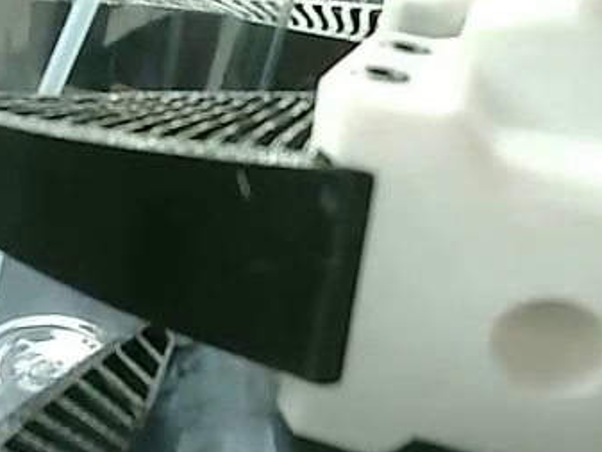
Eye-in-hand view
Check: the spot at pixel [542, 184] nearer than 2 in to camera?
nope
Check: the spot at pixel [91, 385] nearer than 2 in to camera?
nope
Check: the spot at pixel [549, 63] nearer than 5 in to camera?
yep
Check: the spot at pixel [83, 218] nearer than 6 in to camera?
yep
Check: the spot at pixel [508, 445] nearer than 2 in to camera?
nope
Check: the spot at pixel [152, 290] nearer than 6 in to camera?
yep
